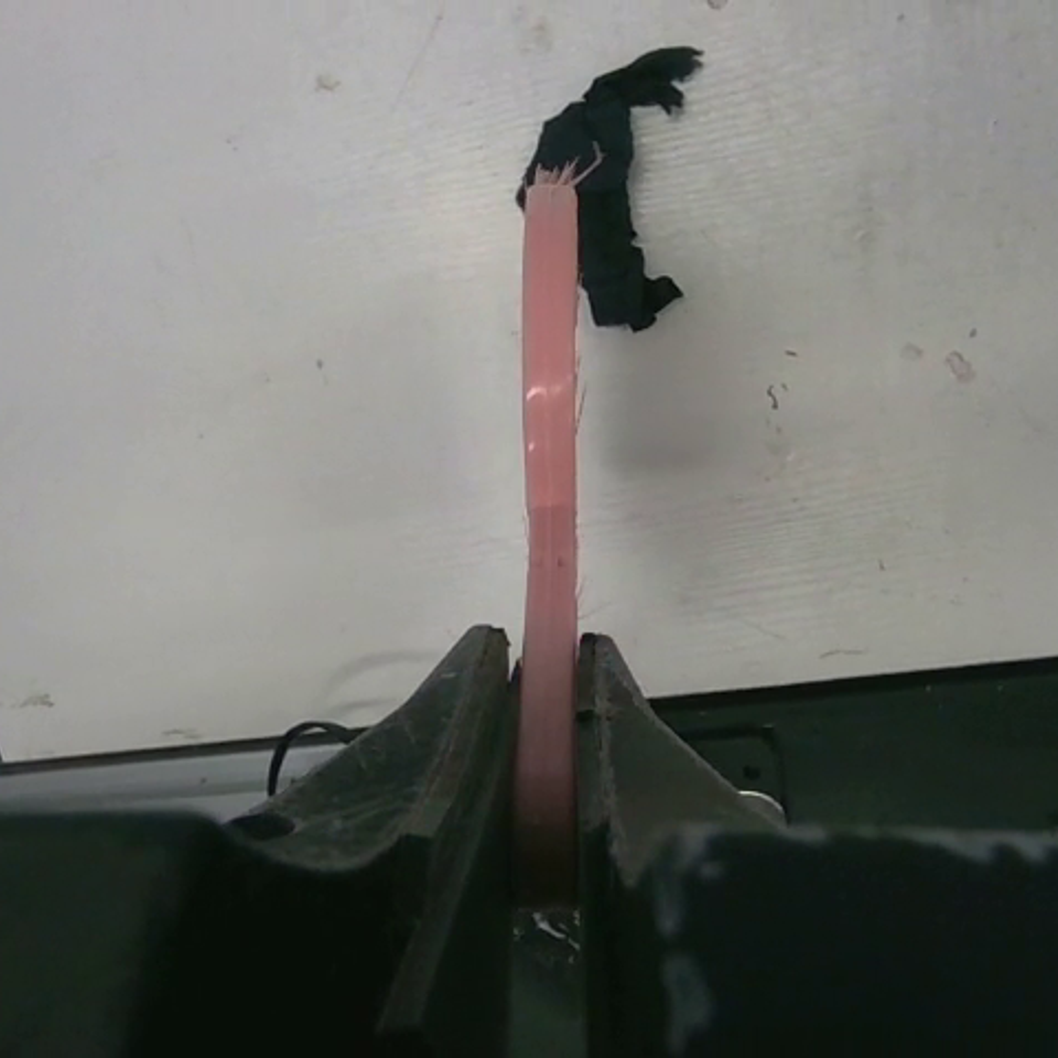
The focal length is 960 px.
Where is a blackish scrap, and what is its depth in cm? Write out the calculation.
Pixel: (613, 188)
Endpoints: (593, 321), (614, 71)
Size in pixels = √((614 - 593)² + (321 - 71)²) = 251 px
Real size ≈ 8.1 cm
Distance = focal length × real size / size in pixels = 960 × 8.1 / 251 = 31.0 cm
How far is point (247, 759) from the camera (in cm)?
40.9
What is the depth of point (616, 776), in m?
0.087
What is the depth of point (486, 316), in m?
0.346
